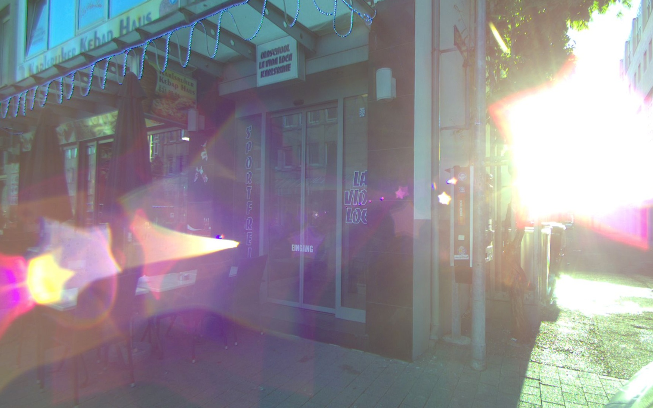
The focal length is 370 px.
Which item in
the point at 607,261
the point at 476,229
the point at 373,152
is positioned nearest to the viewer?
the point at 476,229

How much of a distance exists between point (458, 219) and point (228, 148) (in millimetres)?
3356

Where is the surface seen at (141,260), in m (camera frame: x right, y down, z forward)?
(-2.21, 0.65, 4.47)

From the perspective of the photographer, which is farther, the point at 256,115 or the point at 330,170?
the point at 330,170

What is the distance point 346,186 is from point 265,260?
2.28 metres

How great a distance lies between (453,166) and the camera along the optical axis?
4.76 metres

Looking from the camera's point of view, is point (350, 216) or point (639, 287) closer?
point (350, 216)

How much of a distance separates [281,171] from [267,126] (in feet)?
2.79

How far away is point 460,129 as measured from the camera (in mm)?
4795

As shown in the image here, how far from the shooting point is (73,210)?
506 cm

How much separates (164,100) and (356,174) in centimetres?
278

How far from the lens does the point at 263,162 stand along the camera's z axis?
17.2 feet

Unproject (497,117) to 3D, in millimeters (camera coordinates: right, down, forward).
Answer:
(2459, -1198, 5278)

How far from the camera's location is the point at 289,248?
678 cm

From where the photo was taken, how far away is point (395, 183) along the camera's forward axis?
373 cm

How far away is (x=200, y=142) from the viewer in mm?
5448

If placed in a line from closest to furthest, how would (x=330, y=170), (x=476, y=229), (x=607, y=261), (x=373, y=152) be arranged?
(x=476, y=229)
(x=373, y=152)
(x=330, y=170)
(x=607, y=261)

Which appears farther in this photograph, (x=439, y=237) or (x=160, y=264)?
(x=160, y=264)

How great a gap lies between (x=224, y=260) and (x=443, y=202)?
123 inches

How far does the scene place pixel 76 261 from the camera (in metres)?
5.31

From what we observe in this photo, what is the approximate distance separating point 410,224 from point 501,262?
2.89 metres

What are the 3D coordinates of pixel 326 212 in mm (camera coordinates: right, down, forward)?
(8, 156, 6900)

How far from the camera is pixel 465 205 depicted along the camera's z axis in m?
3.88
